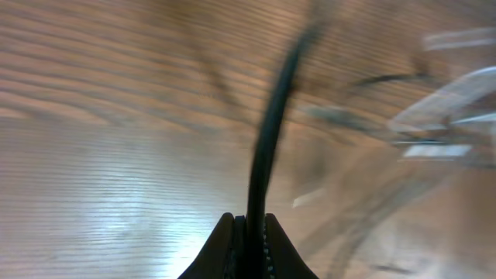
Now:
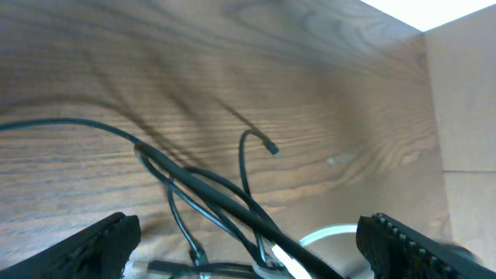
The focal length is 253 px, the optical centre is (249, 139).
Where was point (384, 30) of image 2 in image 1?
out of view
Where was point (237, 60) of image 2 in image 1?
[447, 16]
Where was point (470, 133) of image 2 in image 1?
out of view
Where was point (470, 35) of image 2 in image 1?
out of view
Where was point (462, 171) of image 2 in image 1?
out of view
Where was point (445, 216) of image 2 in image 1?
out of view
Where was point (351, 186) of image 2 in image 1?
out of view
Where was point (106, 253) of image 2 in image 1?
on the gripper
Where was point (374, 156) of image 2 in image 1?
out of view
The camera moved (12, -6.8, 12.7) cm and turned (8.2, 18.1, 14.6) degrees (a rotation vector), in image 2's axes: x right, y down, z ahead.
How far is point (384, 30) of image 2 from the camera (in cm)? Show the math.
In image 1: out of view, so can't triangulate
Depth by eye: about 57.0 cm
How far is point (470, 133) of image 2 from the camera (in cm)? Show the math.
In image 1: out of view, so can't triangulate
Depth by eye: about 67.5 cm
